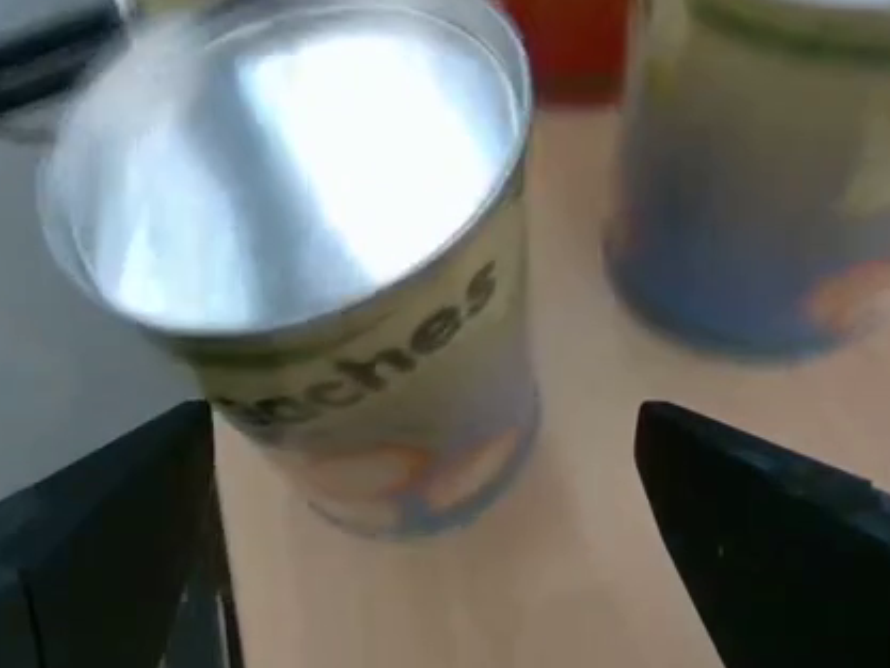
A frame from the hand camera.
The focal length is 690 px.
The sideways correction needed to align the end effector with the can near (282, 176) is 2.3 centimeters to the left.
